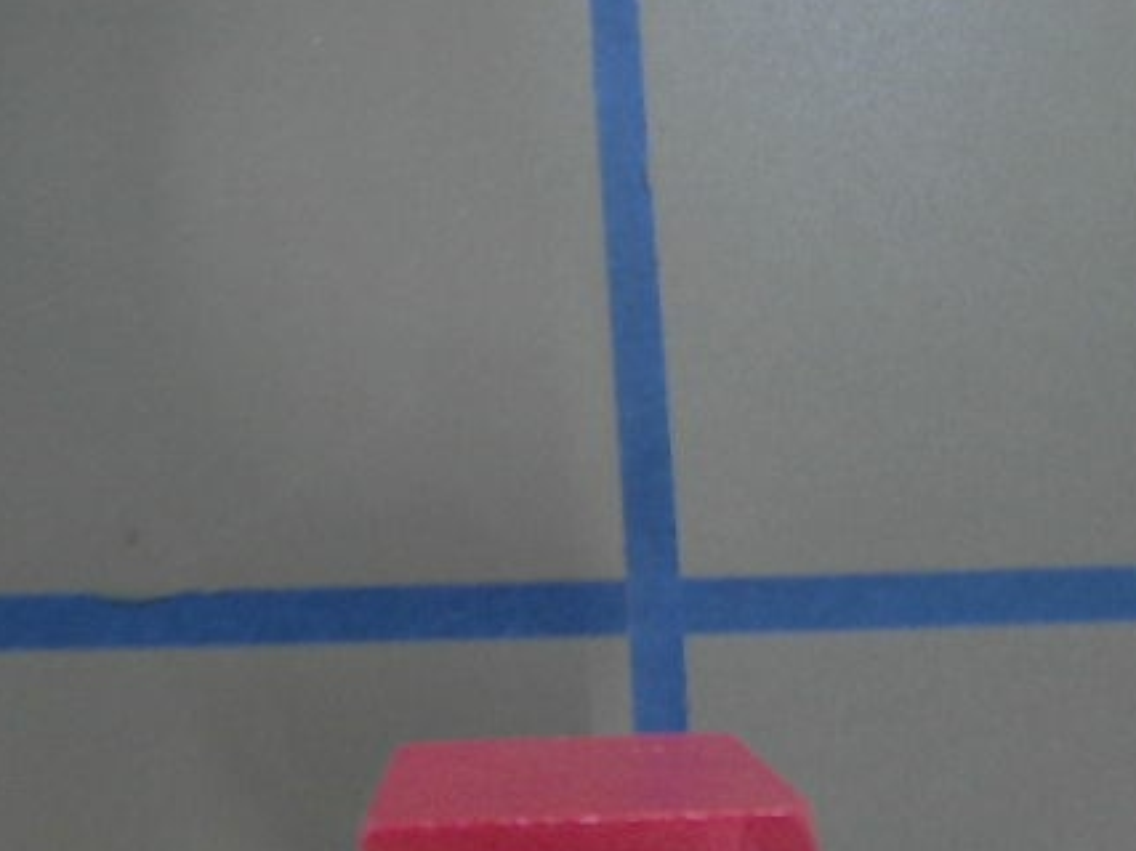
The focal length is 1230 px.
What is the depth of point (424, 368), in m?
0.239
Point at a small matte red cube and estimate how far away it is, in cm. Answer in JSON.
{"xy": [586, 839], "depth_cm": 13.9}
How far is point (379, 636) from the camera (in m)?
0.227
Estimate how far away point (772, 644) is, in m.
0.226
